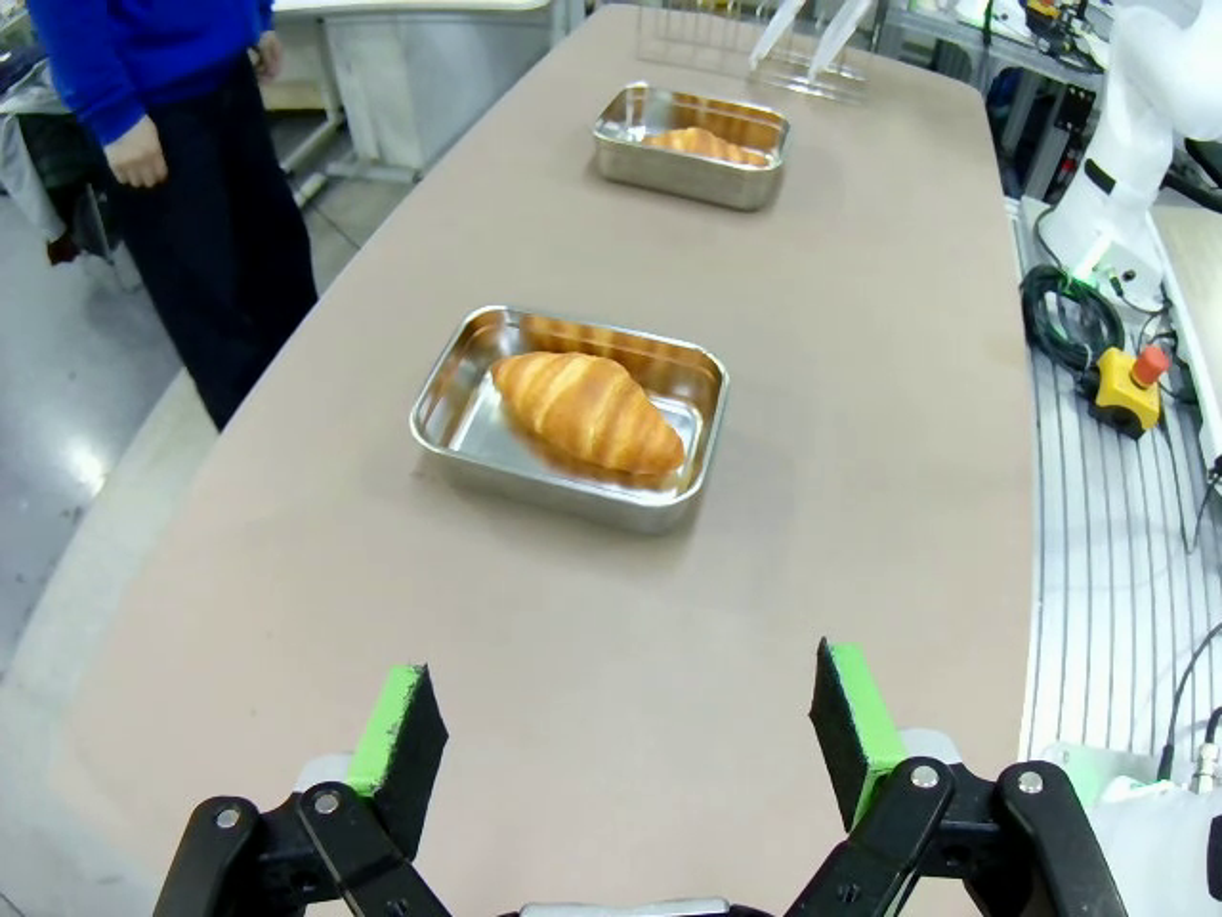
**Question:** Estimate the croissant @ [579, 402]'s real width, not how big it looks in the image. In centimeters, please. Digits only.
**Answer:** 6.8

